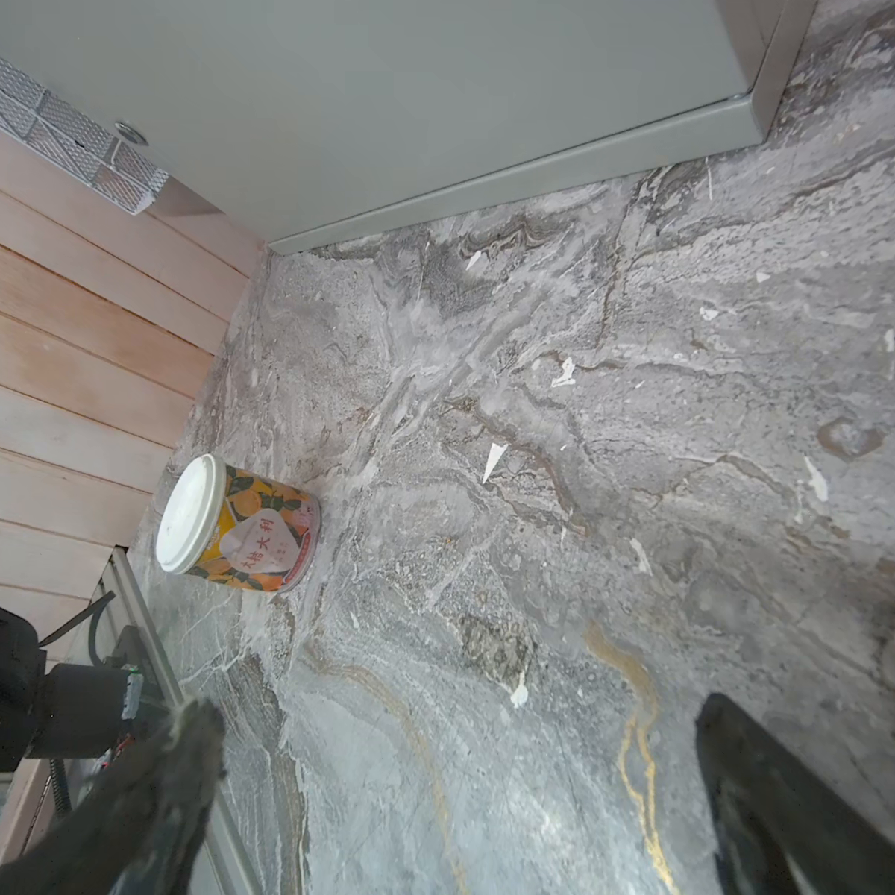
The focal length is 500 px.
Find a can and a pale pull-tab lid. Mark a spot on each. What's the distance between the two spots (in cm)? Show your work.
Can: at (237, 535), depth ≈ 28.2 cm
Pale pull-tab lid: at (192, 508), depth ≈ 27.9 cm
Gap across the image ≈ 2.8 cm
Depth gap = 28.2 - 27.9 = 0.3 cm
Straight-line distance = √(gap across the image² + depth gap²) = √(2.8² + 0.3²) = 2.8 cm
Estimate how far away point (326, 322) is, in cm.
43.6
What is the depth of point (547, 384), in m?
0.227
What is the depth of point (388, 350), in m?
0.341
